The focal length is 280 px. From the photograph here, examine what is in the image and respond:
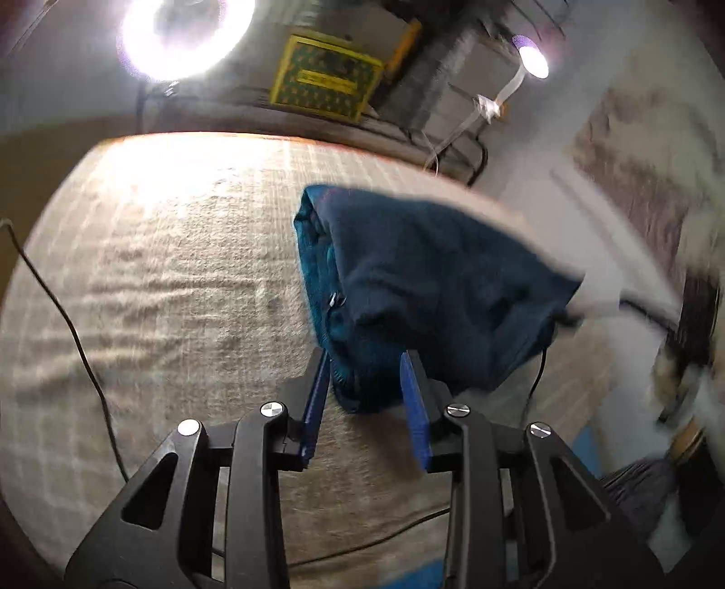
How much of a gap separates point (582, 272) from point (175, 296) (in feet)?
4.748

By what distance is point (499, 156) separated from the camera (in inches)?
57.34

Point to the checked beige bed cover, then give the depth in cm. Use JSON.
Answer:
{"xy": [158, 271], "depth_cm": 21.5}

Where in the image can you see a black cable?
(65, 316)

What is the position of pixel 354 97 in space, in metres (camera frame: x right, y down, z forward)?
(-0.037, -0.688, 0.836)

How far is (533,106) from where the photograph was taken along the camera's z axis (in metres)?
1.166

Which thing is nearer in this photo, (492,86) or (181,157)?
(181,157)

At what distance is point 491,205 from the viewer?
2.355ft

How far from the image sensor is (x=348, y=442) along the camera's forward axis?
19.3 centimetres

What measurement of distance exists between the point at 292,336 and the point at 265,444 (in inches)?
6.89

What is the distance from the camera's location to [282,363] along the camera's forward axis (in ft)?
0.706

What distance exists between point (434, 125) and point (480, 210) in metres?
1.139

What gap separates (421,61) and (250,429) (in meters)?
1.013

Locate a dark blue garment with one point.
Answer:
(431,281)

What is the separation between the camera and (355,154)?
1.721ft

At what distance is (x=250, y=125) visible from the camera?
3.519 ft

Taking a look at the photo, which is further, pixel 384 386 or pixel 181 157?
pixel 181 157

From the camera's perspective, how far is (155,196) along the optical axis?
262 millimetres

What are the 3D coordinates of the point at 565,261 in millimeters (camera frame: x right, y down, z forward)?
(984, -129, 1108)

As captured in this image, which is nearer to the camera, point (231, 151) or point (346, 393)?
point (346, 393)
